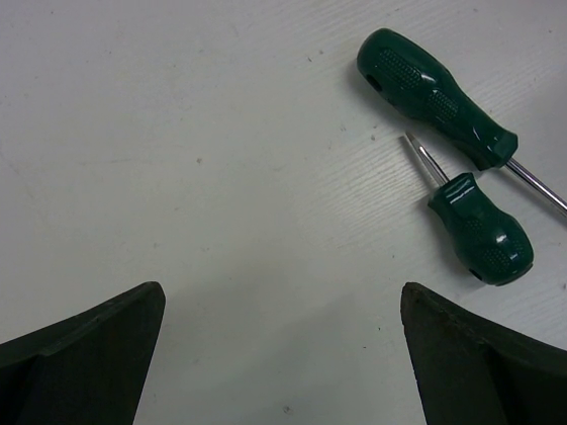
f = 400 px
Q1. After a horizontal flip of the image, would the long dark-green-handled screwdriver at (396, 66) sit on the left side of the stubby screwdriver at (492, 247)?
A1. no

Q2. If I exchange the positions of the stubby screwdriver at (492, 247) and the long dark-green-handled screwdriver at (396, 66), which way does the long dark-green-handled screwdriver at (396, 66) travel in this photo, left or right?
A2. right

